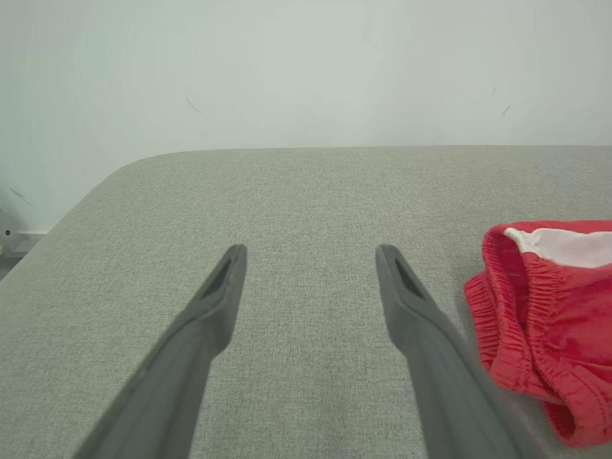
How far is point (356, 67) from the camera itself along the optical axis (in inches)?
20.79

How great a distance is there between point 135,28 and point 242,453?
1.949ft

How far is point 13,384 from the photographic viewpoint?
0.197m

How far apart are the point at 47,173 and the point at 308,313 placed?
2.315ft

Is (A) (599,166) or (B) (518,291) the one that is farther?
(A) (599,166)

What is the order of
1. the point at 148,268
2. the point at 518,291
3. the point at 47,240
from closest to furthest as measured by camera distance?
the point at 518,291
the point at 148,268
the point at 47,240

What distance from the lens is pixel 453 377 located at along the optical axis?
63 millimetres

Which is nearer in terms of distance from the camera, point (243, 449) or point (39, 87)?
point (243, 449)

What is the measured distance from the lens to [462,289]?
22.5 centimetres

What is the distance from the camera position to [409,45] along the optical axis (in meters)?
0.507

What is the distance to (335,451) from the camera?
16.4 cm

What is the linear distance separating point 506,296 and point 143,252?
26.6 cm

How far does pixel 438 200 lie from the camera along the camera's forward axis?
0.998 feet

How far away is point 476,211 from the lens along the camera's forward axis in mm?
287

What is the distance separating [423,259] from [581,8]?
21.11 inches

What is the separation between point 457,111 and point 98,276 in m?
0.585

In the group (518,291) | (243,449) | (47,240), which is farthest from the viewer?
(47,240)

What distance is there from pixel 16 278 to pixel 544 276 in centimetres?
39.6

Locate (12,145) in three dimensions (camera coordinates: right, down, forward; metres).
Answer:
(-0.575, -0.164, 0.618)

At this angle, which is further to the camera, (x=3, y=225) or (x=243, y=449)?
(x=3, y=225)

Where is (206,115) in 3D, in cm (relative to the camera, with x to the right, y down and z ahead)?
(-17.8, -20.4, 58.1)

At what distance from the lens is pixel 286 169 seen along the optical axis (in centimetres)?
37.6

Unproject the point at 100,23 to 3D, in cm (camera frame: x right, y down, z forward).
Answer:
(-32.4, -32.5, 49.5)
